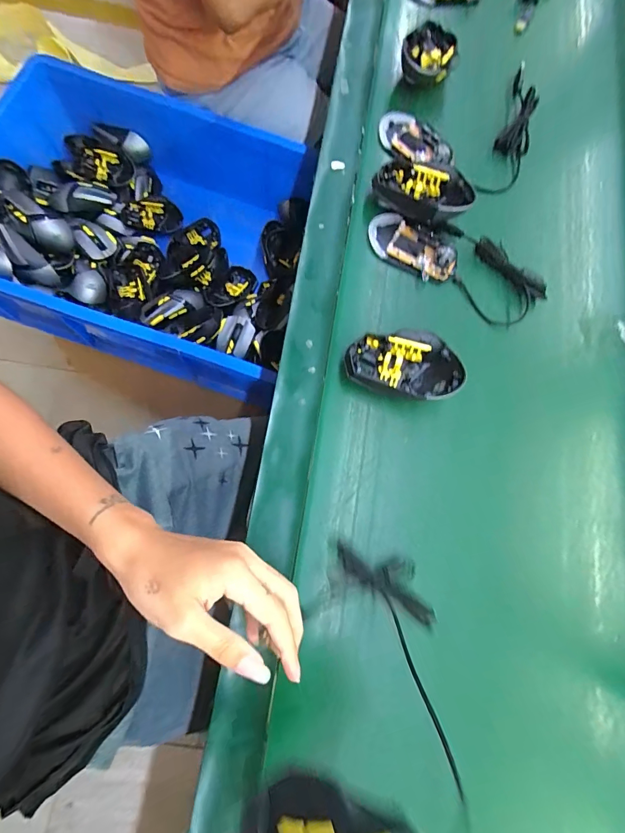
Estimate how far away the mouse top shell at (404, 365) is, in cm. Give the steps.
Opposite edges: (343, 359), (466, 373)
Physical size ≈ 13.3 cm
Apparent size = √((466 - 343)² + (373 - 359)²) = 124 px
Focal length ≈ 380 px
Distance from the camera = focal length × physical size / apparent size = 380 × 13.3 / 124 = 40.8 cm
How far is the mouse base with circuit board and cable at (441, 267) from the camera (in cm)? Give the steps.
Opposite edges: (376, 215), (532, 308)
Physical size ≈ 21.7 cm
Apparent size = √((532 - 376)² + (308 - 215)²) = 182 px
Distance from the camera = focal length × physical size / apparent size = 380 × 21.7 / 182 = 45.3 cm
